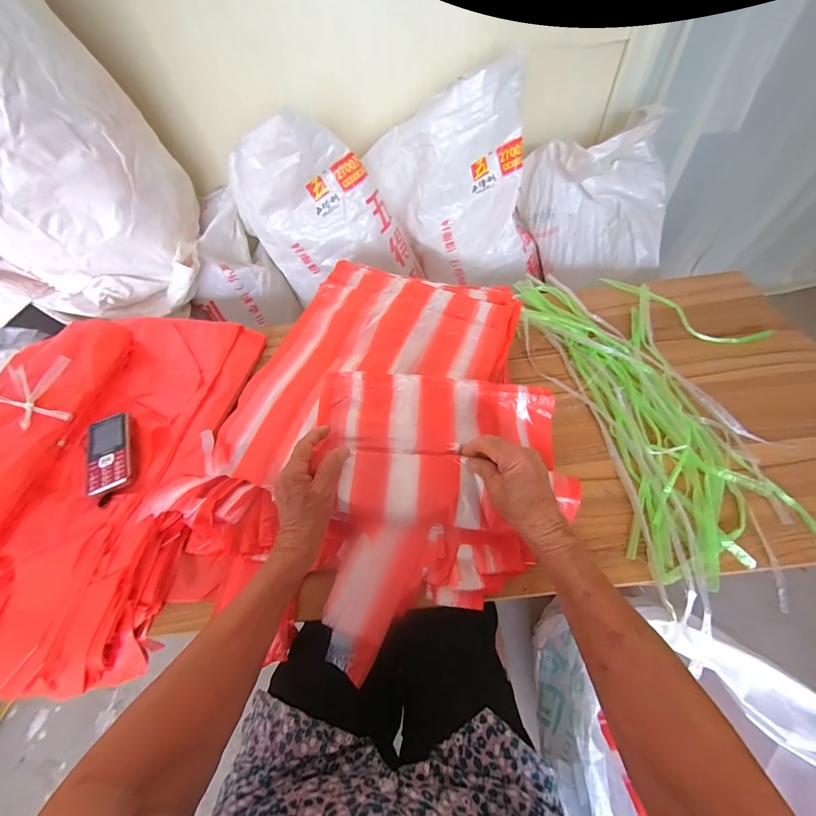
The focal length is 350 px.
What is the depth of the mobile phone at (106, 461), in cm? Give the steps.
Edges: (109, 416), (109, 494)
True size across the line of sight ~ 10.9 cm
Size in pixels = 494 - 416 = 78 px
Distance from the camera = focal length * true size / size in pixels = 350 * 10.9 / 78 = 48.9 cm
